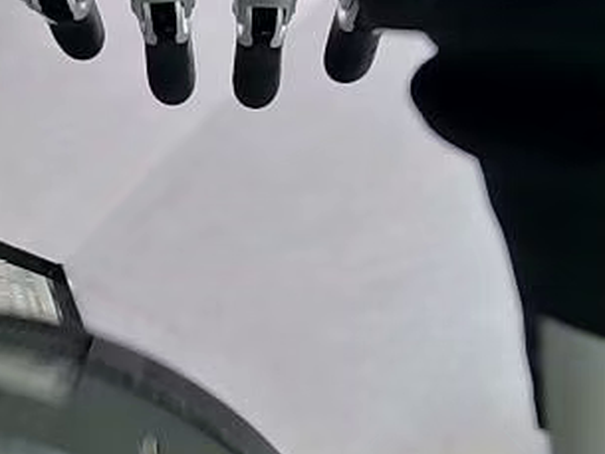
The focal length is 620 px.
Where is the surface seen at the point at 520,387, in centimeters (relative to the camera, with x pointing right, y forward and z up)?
(28.0, 86.5, -20.8)

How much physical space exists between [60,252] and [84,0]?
125.9 centimetres

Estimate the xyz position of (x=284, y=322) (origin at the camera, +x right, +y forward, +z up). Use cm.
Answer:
(-3.1, 102.7, -15.6)

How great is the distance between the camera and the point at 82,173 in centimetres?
126.0

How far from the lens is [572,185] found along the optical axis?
68mm

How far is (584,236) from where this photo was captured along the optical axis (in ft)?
0.233

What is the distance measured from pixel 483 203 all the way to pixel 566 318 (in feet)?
3.026

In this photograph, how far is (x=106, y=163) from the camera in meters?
1.274

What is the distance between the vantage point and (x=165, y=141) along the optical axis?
130.3 centimetres

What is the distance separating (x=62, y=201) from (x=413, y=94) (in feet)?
4.311

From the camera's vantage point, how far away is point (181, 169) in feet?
4.095

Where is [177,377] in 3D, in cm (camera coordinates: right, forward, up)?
(-5.3, 25.9, -6.3)

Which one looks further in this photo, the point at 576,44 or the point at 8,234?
the point at 8,234

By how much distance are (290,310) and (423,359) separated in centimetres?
22.5

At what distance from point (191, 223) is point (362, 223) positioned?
34.6 cm

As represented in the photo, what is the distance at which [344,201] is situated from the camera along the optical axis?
1064 millimetres

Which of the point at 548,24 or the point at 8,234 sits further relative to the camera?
the point at 8,234

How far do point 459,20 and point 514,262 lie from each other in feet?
0.115

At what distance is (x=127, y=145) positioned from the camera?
1.274m

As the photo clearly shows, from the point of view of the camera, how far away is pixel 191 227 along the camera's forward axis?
118.2 centimetres
